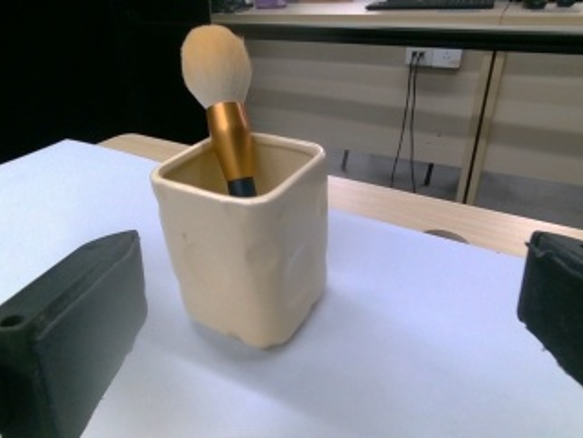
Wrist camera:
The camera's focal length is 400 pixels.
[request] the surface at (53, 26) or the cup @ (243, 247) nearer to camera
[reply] I'd say the cup @ (243, 247).
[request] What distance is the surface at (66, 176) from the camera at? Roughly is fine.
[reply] That's 0.48 metres.
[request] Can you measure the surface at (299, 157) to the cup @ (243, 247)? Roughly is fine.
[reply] Best guess: 0.08 metres.
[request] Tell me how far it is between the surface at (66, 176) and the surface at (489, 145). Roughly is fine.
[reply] Around 1.28 metres, point to point.
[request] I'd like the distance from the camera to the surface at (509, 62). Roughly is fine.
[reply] Roughly 1.18 metres from the viewpoint.
